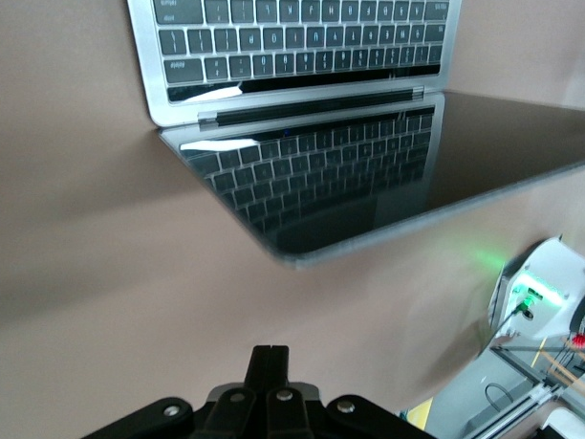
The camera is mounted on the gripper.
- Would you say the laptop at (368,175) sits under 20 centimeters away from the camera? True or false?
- True
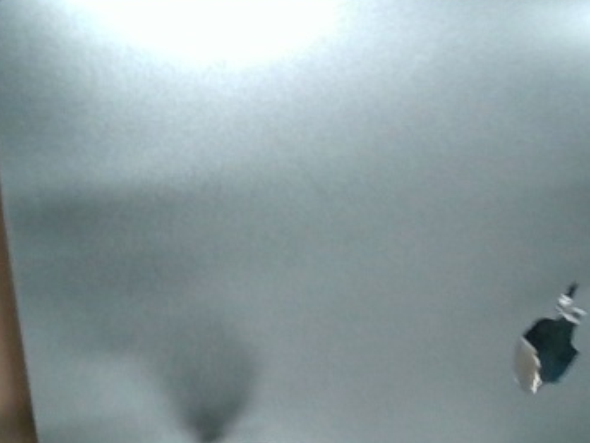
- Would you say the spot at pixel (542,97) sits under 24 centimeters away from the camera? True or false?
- True
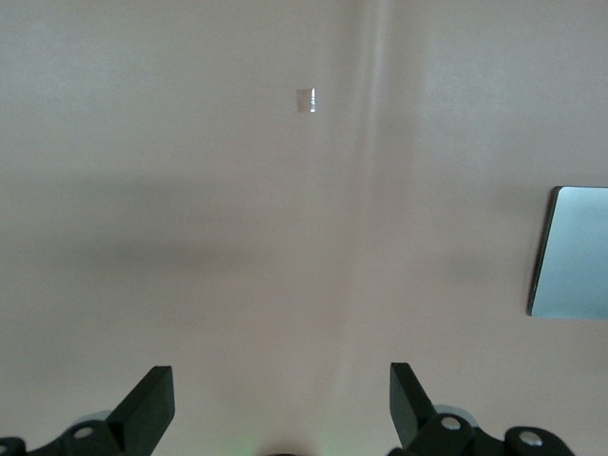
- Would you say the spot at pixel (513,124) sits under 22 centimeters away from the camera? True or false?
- False
